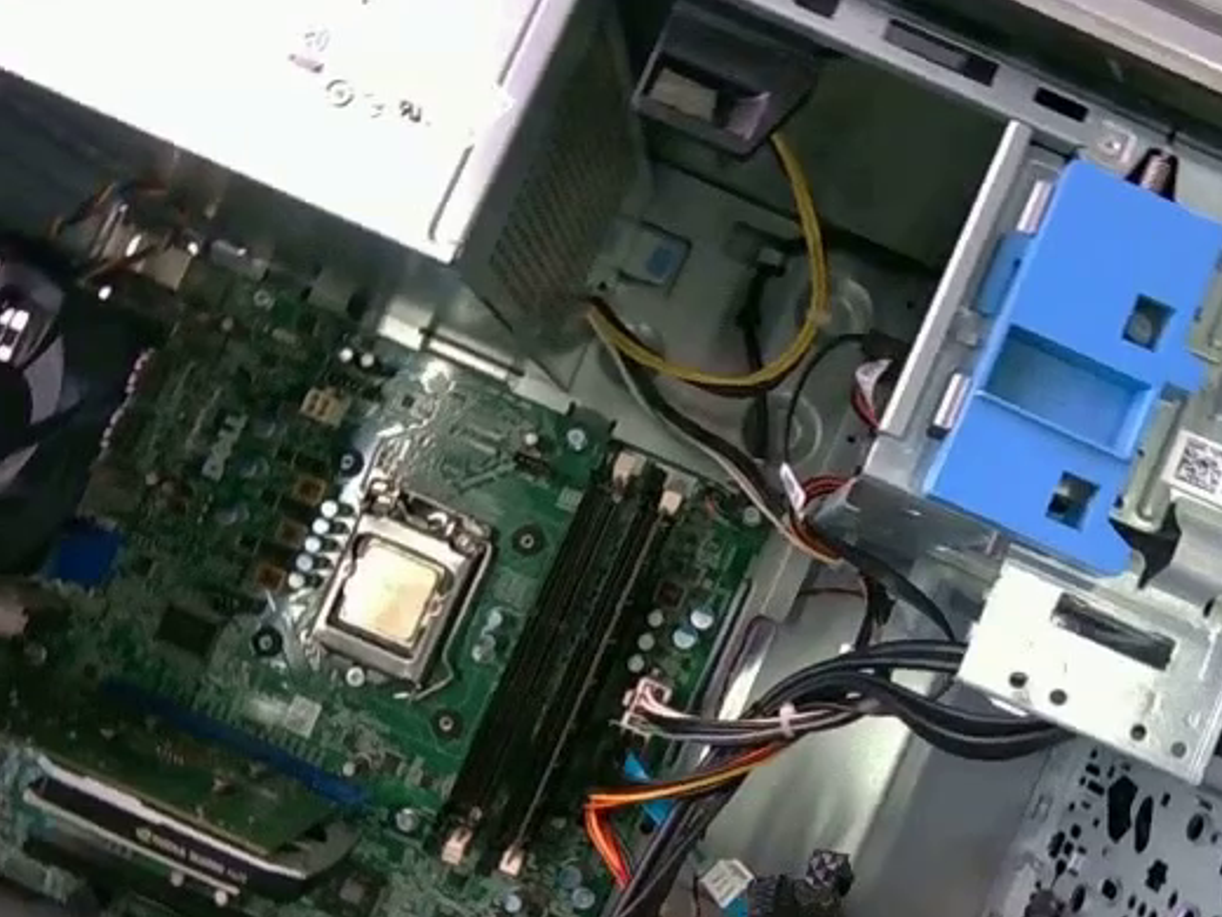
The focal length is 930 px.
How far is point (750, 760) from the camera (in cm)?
29.7
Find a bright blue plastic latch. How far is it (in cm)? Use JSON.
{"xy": [1091, 295], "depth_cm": 20.1}
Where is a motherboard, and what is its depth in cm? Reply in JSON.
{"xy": [318, 659], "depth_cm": 34.9}
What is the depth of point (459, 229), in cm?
21.3
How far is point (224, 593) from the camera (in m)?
0.348
